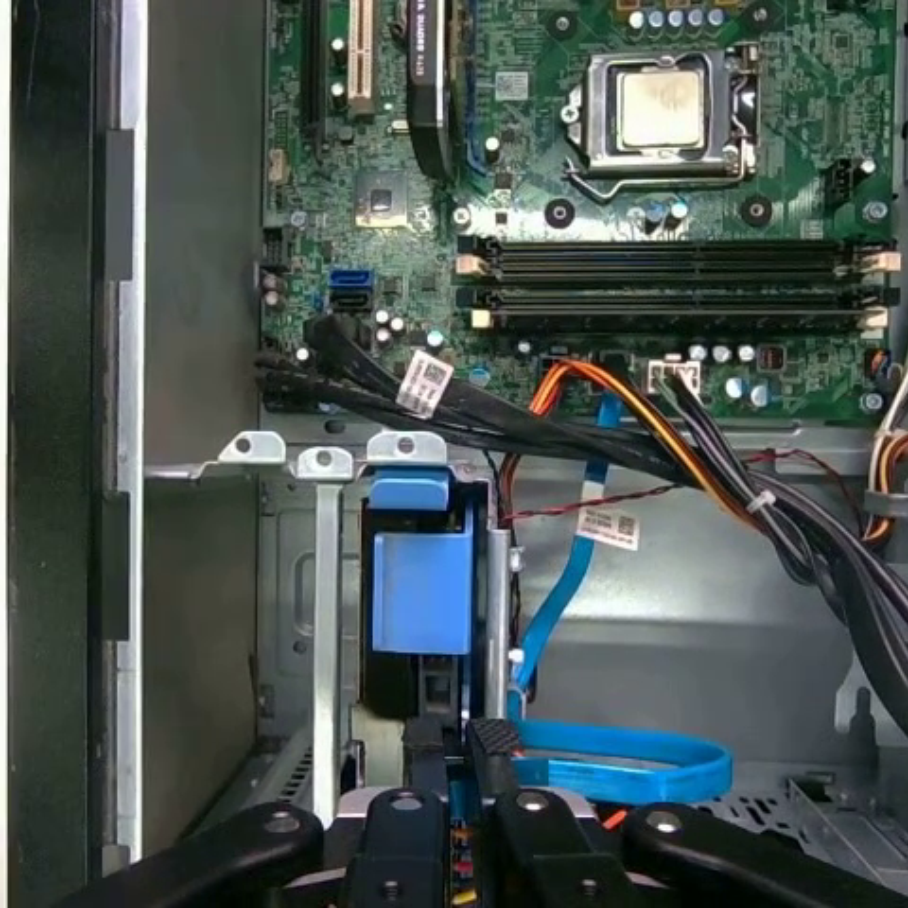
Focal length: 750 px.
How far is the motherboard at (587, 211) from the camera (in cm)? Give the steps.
Actual span ≈ 24.4 cm
Edge pixels: (265, 211), (891, 211)
Span in pixels = 891 − 265 = 626 px
Depth = focal length × actual span / span in pixels = 750 × 24.4 / 626 = 29.2 cm
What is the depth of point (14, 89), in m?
0.15
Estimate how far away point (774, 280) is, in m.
0.28
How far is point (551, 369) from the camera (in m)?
0.27
